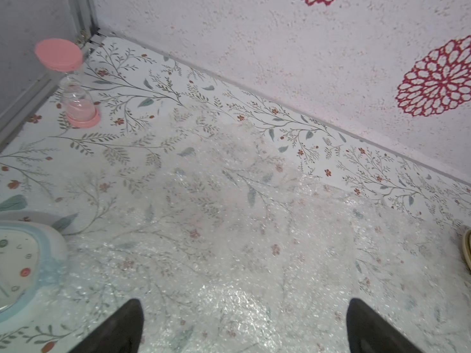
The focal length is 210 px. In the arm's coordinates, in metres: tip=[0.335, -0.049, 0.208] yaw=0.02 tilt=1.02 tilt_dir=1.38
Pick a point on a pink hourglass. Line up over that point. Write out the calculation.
Pink hourglass: pixel (60, 55)
Where the gripper would land: (195, 315)
Gap right in the picture: about -0.198 m
Gap up in the picture: about 0.251 m
Picture right, in the arm's axes = (cos(yaw), sin(yaw)) = (cos(0.02), sin(0.02)) = (1.000, 0.020)
Picture up, in the arm's axes = (-sin(yaw), cos(yaw)) = (-0.020, 1.000)
Move = gap right * picture right + gap up * picture up = -0.198 * (1.000, 0.020) + 0.251 * (-0.020, 1.000) = (-0.203, 0.247) m
Goal = tip + move = (0.335, -0.049) + (-0.203, 0.247) = (0.132, 0.198) m
Distance to move = sqrt((-0.203)^2 + 0.247^2) = 0.320 m
Lined up before the move (within 0.02 m)? 0.320 >= 0.02, so no
